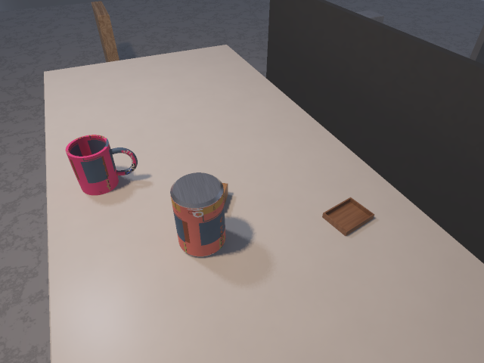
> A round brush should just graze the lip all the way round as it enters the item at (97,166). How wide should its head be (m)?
0.062
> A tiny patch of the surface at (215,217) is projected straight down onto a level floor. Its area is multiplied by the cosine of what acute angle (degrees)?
90
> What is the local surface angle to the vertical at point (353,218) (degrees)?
90
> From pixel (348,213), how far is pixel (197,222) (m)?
0.271
